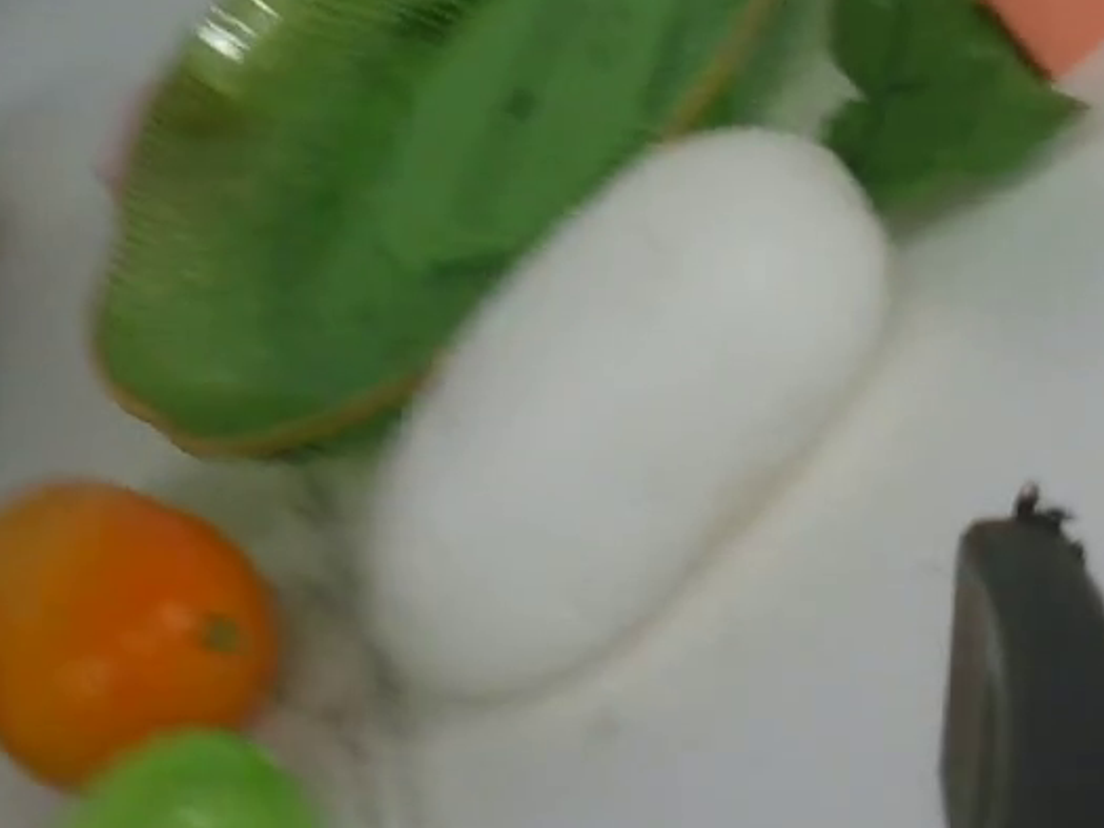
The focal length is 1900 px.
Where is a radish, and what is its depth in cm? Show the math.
Pixel: (625, 406)
Endpoints: (386, 667), (842, 167)
Size in pixels = √((842 − 386)² + (667 − 167)²) = 677 px
Actual size ≈ 13.2 cm
Depth = focal length × actual size / size in pixels = 1900 × 13.2 / 677 = 37.0 cm
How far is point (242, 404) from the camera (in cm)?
48.3
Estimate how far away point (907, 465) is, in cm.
34.0
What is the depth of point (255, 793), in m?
0.378
